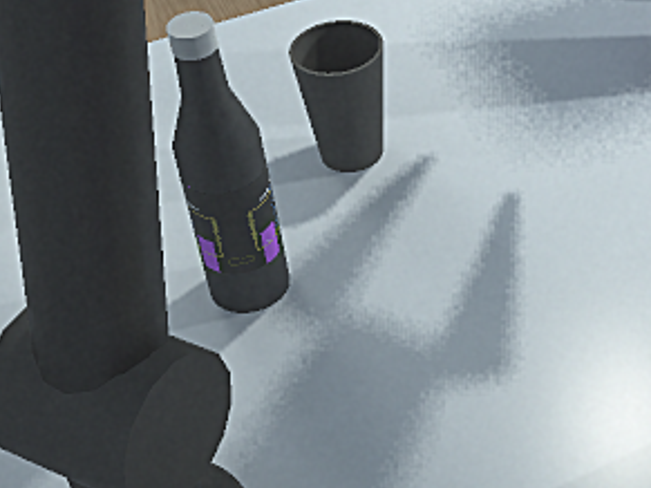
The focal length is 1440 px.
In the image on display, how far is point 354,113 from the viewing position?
1.113 m

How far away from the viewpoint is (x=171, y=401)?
0.763m

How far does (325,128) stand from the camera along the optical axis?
113.0cm

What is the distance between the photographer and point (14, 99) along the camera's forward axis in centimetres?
67.9

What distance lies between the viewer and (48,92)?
668 mm

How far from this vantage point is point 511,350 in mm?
996

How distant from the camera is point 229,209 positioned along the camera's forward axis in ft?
3.250
